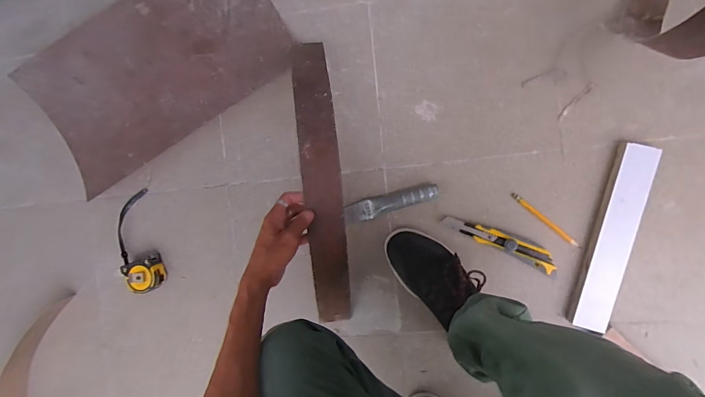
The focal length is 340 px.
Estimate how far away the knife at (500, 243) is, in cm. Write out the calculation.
Edge pixels: (446, 215), (557, 268)
Actual size across the view: about 20.9 cm
Apparent size = sqrt((557 - 446)^2 + (268 - 215)^2) = 123 px
Depth = focal length * actual size / apparent size = 340 * 20.9 / 123 = 57.8 cm
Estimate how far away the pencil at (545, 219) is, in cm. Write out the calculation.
Edge pixels: (510, 192), (579, 247)
Actual size across the view: about 14.9 cm
Apparent size = sqrt((579 - 510)^2 + (247 - 192)^2) = 88 px
Depth = focal length * actual size / apparent size = 340 * 14.9 / 88 = 57.6 cm
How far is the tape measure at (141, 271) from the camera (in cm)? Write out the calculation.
Edge pixels: (126, 282), (164, 263)
Actual size across the view: about 8.2 cm
Apparent size = sqrt((164 - 126)^2 + (282 - 263)^2) = 42 px
Depth = focal length * actual size / apparent size = 340 * 8.2 / 42 = 66.4 cm
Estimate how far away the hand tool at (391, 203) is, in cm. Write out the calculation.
Edge pixels: (344, 216), (438, 188)
Actual size across the view: about 17.3 cm
Apparent size = sqrt((438 - 344)^2 + (216 - 188)^2) = 98 px
Depth = focal length * actual size / apparent size = 340 * 17.3 / 98 = 60.0 cm
